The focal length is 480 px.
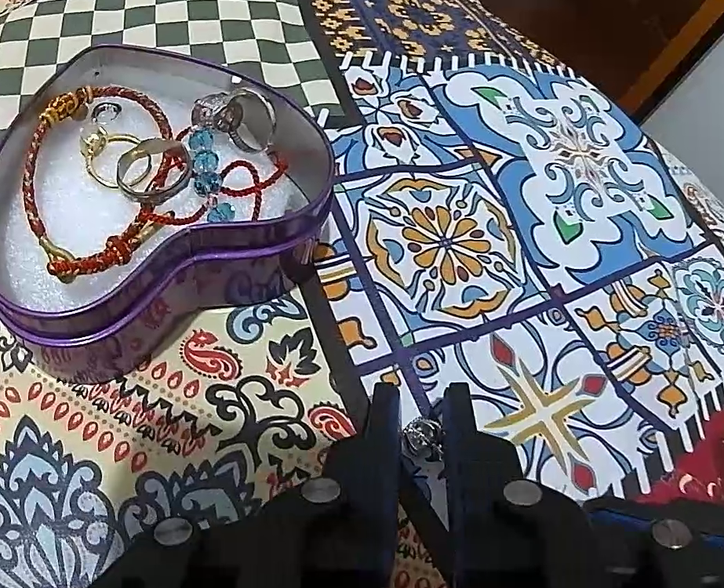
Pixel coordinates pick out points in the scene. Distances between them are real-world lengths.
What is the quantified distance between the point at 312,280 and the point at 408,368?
0.129 feet

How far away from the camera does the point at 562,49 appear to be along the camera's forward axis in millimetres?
1535

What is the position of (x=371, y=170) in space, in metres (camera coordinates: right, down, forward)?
(0.003, -0.045, 0.171)

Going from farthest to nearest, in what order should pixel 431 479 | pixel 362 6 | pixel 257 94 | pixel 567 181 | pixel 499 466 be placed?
pixel 362 6 > pixel 567 181 > pixel 257 94 > pixel 431 479 > pixel 499 466

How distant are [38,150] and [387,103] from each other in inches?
5.44

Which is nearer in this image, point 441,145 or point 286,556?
point 286,556

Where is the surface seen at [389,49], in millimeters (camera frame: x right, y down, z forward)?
(11, -119, 214)

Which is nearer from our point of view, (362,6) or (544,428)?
(544,428)

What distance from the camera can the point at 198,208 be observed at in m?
0.12

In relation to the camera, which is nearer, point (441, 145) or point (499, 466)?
point (499, 466)

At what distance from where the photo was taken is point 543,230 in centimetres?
17.8

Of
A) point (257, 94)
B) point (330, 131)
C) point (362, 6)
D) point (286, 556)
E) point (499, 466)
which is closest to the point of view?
point (286, 556)

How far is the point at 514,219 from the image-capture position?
177mm

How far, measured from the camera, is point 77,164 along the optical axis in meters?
0.12

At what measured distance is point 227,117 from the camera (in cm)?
13.6

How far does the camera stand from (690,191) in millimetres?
232

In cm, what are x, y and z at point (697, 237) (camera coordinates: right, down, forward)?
(17.9, -3.0, 21.2)

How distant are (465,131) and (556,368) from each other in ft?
0.36

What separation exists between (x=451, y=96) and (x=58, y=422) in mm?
202

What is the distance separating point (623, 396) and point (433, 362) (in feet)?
0.22

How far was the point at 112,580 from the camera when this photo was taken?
57 millimetres

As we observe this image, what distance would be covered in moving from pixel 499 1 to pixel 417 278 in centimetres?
183.6

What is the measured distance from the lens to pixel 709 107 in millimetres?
834
